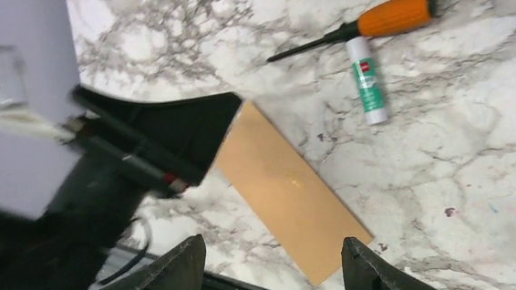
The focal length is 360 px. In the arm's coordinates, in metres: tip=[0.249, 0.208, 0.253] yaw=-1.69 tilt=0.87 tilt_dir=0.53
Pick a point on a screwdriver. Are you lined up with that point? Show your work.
Screwdriver: at (404, 14)
Going straight down, the gripper lands at: (428, 175)
Offset right in the image ~ -0.018 m
Offset up in the image ~ 0.137 m
Image right, in the arm's axes = (cos(yaw), sin(yaw)) = (cos(-1.69), sin(-1.69)) = (-0.119, -0.993)
Image up, in the arm's axes = (-sin(yaw), cos(yaw)) = (0.993, -0.119)
Move = offset right * image right + offset up * image up = -0.018 * (-0.119, -0.993) + 0.137 * (0.993, -0.119) = (0.138, 0.002) m
Goal = tip + move = (0.249, 0.208) + (0.138, 0.002) = (0.387, 0.210) m
Length of the move = sqrt(0.138**2 + 0.002**2) = 0.138 m
Lined up (within 0.02 m)? 0.138 >= 0.02, so no
